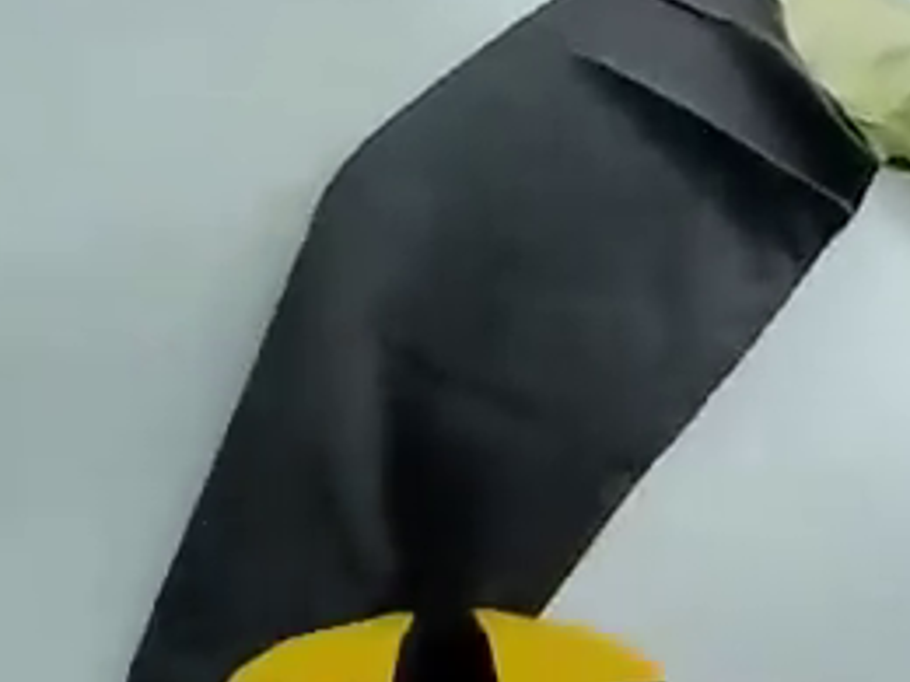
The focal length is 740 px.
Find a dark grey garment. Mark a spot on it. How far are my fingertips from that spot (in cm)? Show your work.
Where the fingertips would meet: pixel (436, 573), depth ~ 12.4 cm
Dark grey garment: pixel (547, 260), depth ~ 17.9 cm
Forward = object depth - fingertip depth = 17.9 - 12.4 = 5.5 cm
Right of the fingertips ~ 2.6 cm
Down from the fingertips ~ -5.8 cm
Total distance = sqrt(forward**2 + right**2 + down**2) = sqrt(5.5**2 + 2.6**2 + (-5.8)**2) = 8.4 cm
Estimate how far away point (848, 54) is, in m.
0.302
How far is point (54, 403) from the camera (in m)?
0.134
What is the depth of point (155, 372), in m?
0.143
